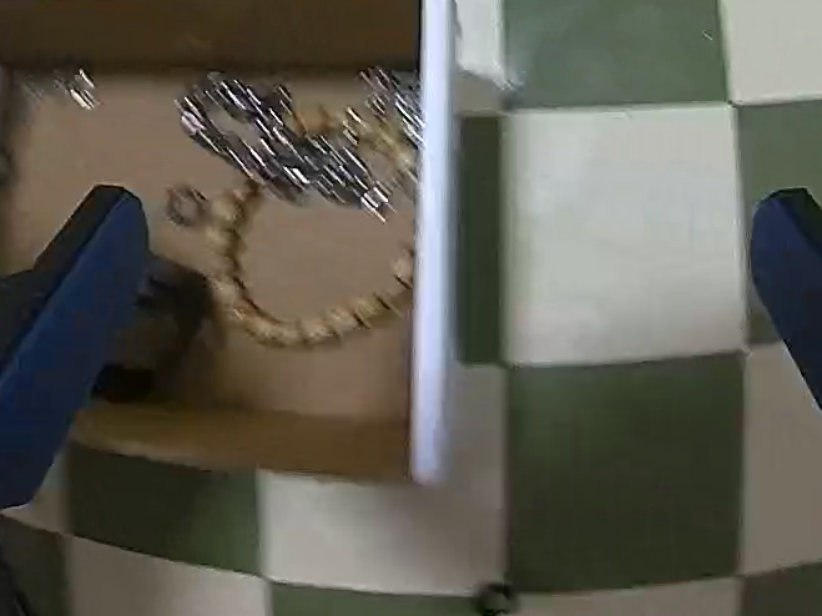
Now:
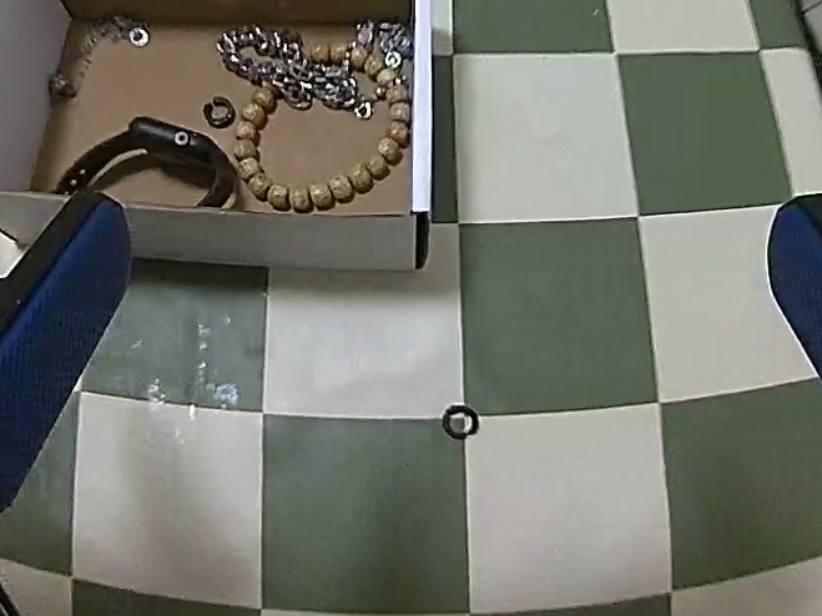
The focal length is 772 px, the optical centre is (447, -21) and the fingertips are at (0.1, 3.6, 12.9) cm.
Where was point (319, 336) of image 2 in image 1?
[331, 492]
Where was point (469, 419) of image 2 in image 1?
[505, 597]
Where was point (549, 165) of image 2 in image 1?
[633, 270]
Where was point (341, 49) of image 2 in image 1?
[344, 112]
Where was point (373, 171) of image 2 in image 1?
[386, 300]
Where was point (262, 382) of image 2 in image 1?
[260, 550]
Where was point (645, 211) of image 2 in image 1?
[754, 340]
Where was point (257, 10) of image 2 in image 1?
[233, 59]
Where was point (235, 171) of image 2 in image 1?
[206, 299]
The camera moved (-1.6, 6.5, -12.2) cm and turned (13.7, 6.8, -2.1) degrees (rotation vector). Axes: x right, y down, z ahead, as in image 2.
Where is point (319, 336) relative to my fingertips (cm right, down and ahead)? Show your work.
In image 1: (331, 492)
Lens distortion: too large to triangulate
Depth by eye ≈ 27.3 cm
Right of the camera ≈ -4.9 cm
Down from the camera ≈ 13.8 cm
From the fingertips = (right, down, depth) − fingertips = (-4.9, 13.8, 27.3) − (0.1, 3.6, 12.9) = (-5.0, 10.2, 14.4) cm
If I closed now, would that point be between the fingertips? no
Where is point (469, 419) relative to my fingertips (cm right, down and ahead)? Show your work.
In image 1: (505, 597)
Lens distortion: too large to triangulate
Depth by eye ≈ 25.6 cm
Right of the camera ≈ 0.8 cm
Down from the camera ≈ 16.5 cm
From the fingertips = (right, down, depth) − fingertips = (0.8, 16.5, 25.6) − (0.1, 3.6, 12.9) = (0.7, 12.9, 12.7) cm
If I closed now, would that point be between the fingertips? no
